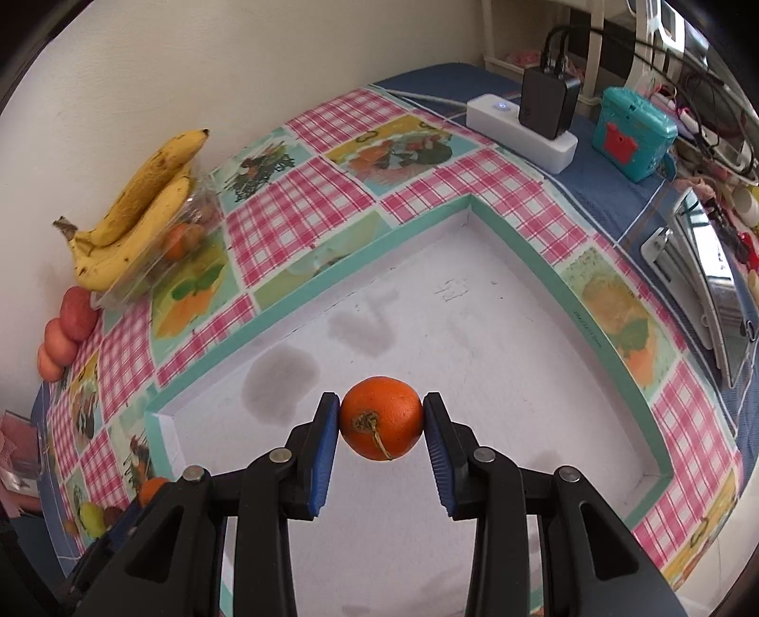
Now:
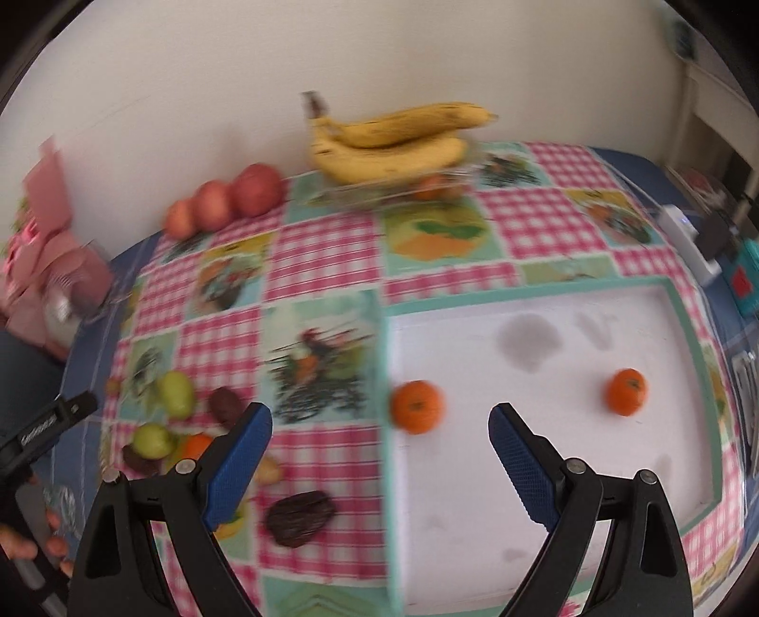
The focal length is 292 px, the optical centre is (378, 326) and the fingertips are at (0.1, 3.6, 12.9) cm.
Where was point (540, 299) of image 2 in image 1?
[281, 323]
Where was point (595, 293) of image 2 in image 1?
[357, 275]
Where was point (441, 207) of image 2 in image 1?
[193, 258]
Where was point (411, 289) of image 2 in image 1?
[174, 371]
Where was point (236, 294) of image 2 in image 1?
[92, 421]
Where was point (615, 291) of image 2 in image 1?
[389, 257]
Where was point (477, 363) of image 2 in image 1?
[233, 429]
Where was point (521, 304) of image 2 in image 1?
[261, 341]
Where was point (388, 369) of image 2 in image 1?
[171, 462]
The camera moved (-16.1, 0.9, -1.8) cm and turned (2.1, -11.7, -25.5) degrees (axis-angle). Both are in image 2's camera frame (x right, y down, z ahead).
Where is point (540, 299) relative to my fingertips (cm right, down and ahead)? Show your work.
Same point in image 1: (281, 323)
Lens distortion: too large to triangulate
Estimated depth ≈ 21.0 cm
Right of the camera ≈ 13.1 cm
Down from the camera ≈ -2.2 cm
From the fingertips = (right, down, depth) - fingertips = (13.1, -2.2, 21.0) - (0.1, 3.6, 12.9) = (13.0, -5.8, 8.1) cm
Between the fingers? no
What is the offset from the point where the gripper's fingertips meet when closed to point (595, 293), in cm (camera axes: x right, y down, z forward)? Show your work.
Same point in image 1: (357, 275)
Lens distortion: too large to triangulate
Estimated depth ≈ 20.1 cm
Right of the camera ≈ 18.9 cm
Down from the camera ≈ -2.9 cm
From the fingertips = (right, down, depth) - fingertips = (18.9, -2.9, 20.1) - (0.1, 3.6, 12.9) = (18.8, -6.5, 7.2) cm
Between the fingers? no
